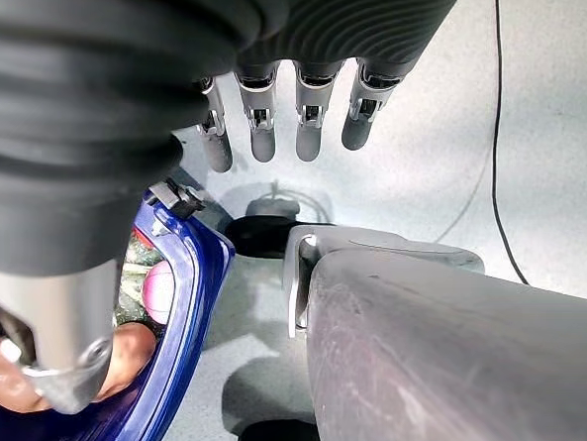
how far away is the point at <481, 183> from the camera in this shot
=> 56.4 cm
What's the range from the camera to the point at <140, 343>?
=> 32.1 cm
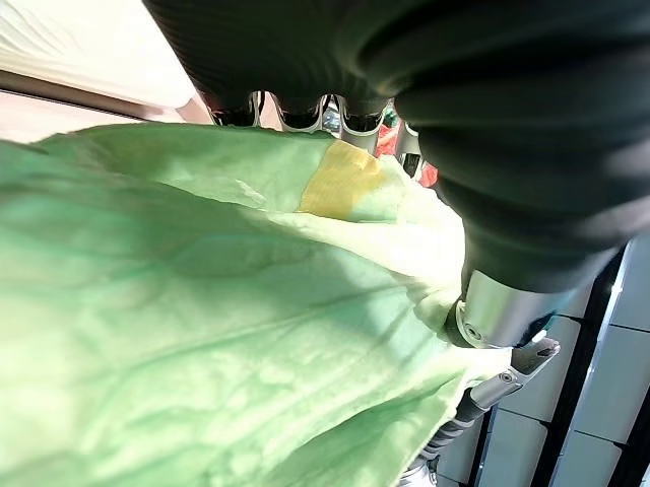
how far away is the point at <436, 317> from the camera in this shot
=> 10.8 cm
What's the range from the camera to the point at <69, 212>?
=> 8.2 cm
